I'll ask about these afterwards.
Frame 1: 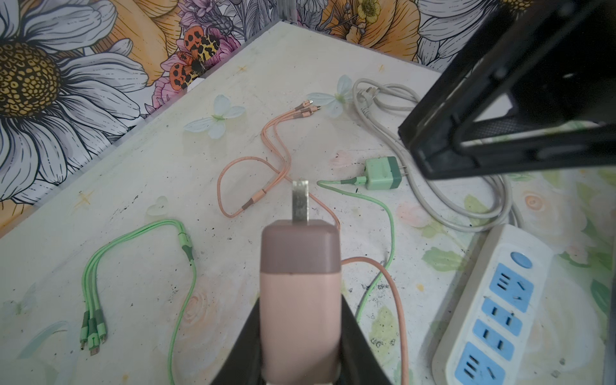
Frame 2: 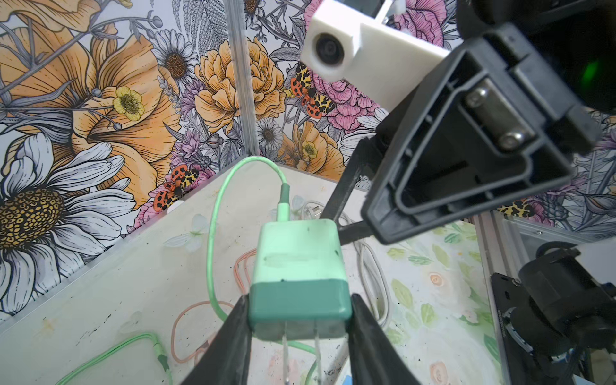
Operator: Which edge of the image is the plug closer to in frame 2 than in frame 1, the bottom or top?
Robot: Bottom
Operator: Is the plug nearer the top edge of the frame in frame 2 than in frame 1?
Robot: No
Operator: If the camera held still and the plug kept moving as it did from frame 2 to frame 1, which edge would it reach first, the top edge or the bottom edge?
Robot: The top edge
